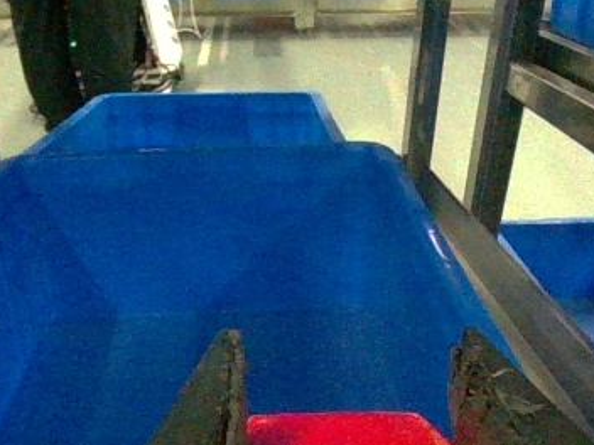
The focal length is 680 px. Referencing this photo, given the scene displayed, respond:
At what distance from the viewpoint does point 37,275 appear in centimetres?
58.1

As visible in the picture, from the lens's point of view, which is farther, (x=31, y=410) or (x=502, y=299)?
(x=502, y=299)

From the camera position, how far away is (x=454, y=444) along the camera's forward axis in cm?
9.6

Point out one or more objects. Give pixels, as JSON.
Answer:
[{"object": "blue crate", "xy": [80, 287]}]

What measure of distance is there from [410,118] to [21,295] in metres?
0.644

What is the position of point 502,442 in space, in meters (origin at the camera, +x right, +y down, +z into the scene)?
(0.023, 0.025, 0.078)

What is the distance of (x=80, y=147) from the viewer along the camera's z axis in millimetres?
821

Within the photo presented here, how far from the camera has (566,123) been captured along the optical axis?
30.63 inches

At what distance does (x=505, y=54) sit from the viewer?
3.012 feet

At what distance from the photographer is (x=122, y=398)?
0.535 m

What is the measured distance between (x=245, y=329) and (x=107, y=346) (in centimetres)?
12.1

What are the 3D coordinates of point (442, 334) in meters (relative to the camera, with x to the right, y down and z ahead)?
(0.081, 0.063, 0.384)

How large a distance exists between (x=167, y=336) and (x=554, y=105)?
52.5 centimetres

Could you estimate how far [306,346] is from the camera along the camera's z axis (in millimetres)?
595

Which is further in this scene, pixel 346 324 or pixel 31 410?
pixel 346 324

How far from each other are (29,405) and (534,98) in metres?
0.674

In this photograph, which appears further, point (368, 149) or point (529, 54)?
point (529, 54)

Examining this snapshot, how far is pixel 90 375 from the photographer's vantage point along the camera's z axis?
556 millimetres
